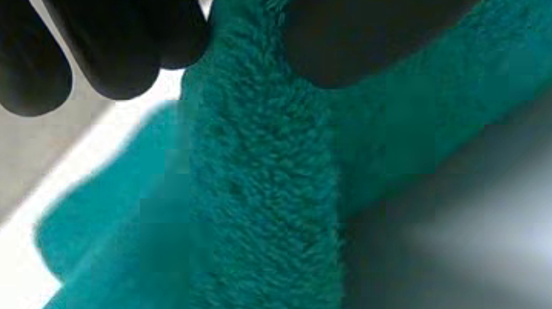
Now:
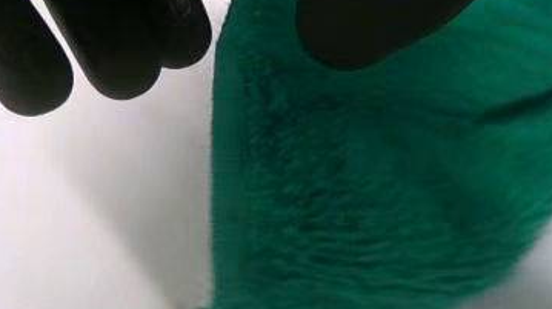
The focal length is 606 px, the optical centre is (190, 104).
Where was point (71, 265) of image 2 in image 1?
out of view
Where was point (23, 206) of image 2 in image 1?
out of view
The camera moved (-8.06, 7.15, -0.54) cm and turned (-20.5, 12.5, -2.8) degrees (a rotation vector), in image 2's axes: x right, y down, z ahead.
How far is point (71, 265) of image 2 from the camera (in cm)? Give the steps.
In image 1: out of view, so can't triangulate
Depth by eye: about 23.3 cm
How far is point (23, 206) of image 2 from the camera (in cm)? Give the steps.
In image 1: out of view, so can't triangulate
Depth by eye: about 26.8 cm
